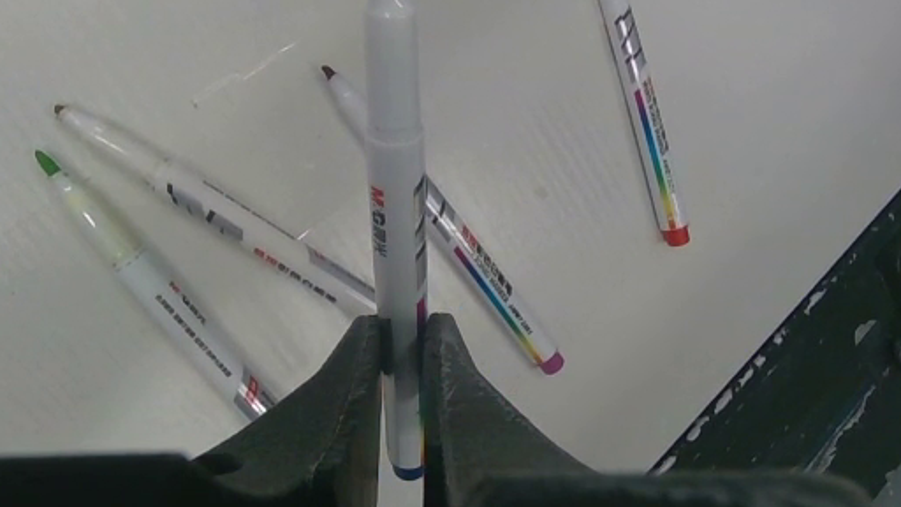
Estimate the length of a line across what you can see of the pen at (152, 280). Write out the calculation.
Real size ≈ 1.1 cm
Edges: (134, 296), (167, 267)
Size in pixels = √((167 − 134)² + (296 − 267)²) = 44 px
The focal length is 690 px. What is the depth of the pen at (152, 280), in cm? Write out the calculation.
Depth = focal length × real size / size in pixels = 690 × 1.1 / 44 = 17.3 cm
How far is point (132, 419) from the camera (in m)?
0.19
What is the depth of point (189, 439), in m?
0.20
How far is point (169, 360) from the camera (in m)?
0.19
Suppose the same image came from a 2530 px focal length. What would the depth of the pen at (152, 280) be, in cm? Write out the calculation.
Depth = focal length × real size / size in pixels = 2530 × 1.1 / 44 = 63.2 cm
